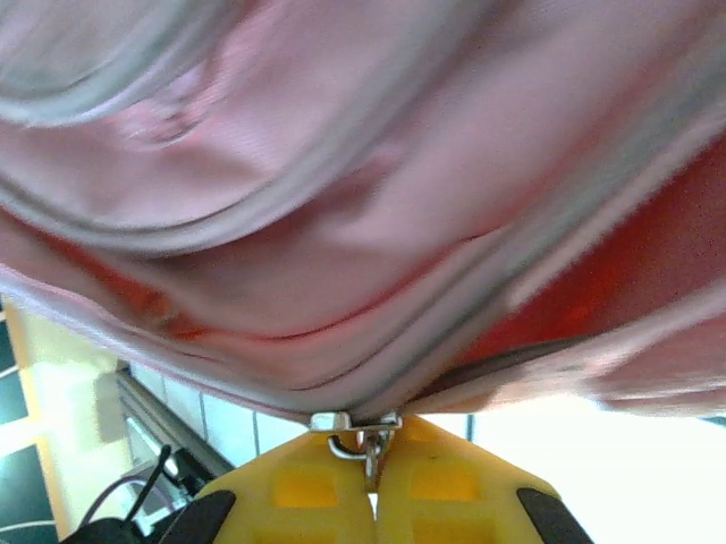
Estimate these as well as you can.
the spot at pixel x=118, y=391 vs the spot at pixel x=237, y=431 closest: spot at pixel x=237, y=431
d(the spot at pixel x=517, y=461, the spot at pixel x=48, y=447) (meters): 0.67
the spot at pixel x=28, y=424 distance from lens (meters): 0.59
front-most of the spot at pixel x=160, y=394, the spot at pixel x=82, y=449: spot at pixel x=160, y=394
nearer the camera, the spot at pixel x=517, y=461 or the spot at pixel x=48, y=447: spot at pixel x=517, y=461
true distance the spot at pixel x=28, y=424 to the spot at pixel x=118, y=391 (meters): 0.11
